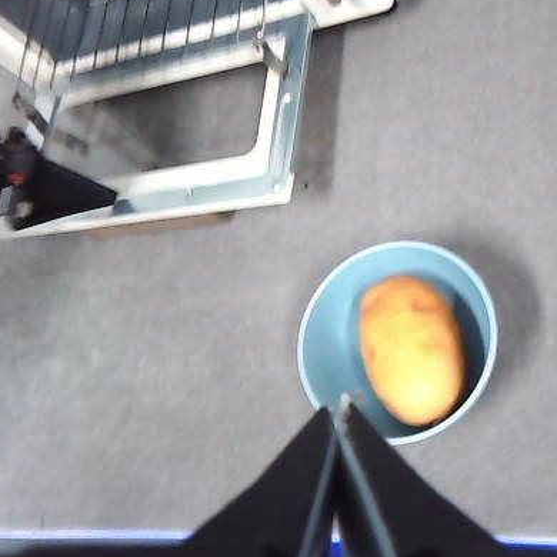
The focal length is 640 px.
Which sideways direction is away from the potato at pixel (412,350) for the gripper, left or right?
Left
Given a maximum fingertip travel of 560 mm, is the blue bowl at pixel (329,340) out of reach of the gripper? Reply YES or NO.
NO
